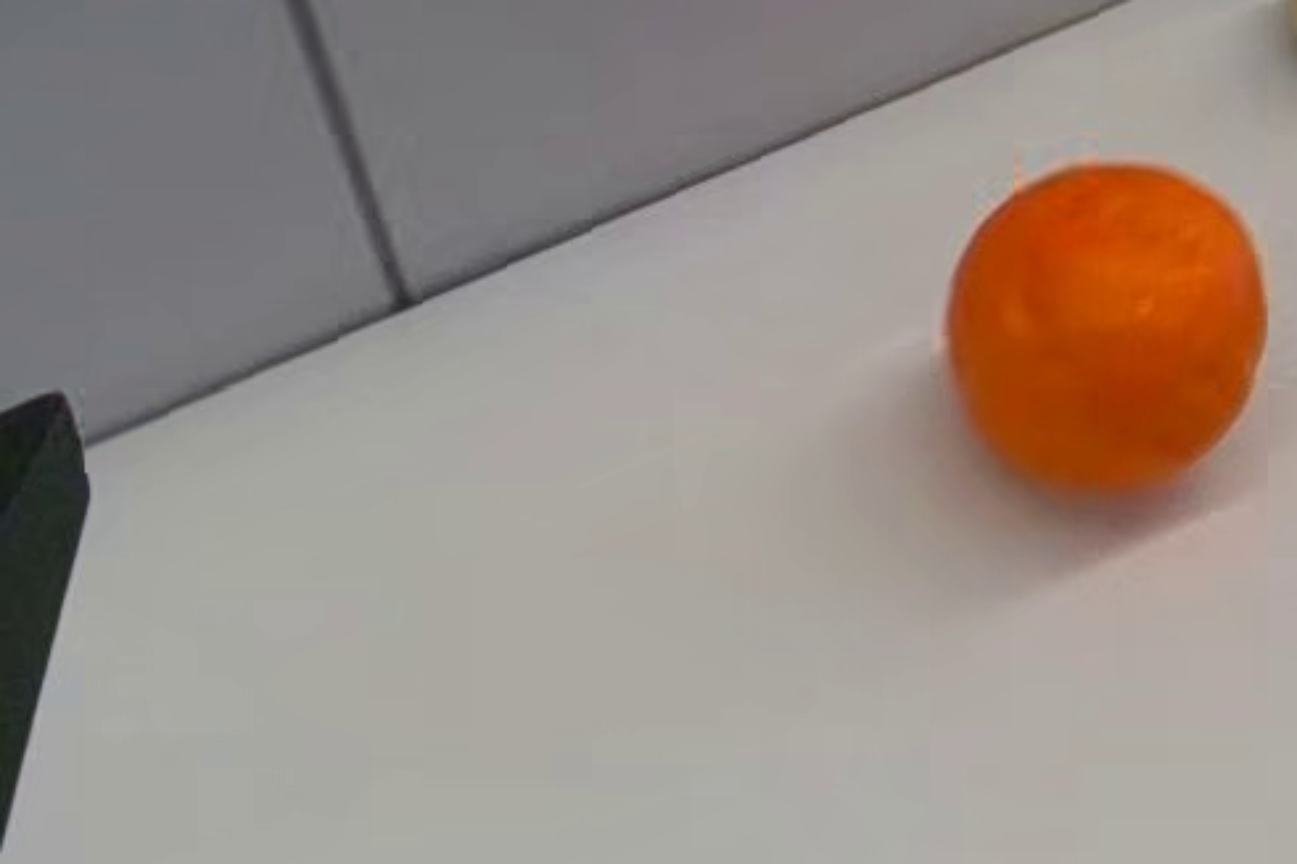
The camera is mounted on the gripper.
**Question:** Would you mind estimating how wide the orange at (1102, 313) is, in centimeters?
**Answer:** ~7.3 centimetres

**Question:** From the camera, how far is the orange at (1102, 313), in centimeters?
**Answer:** ~38.6 centimetres

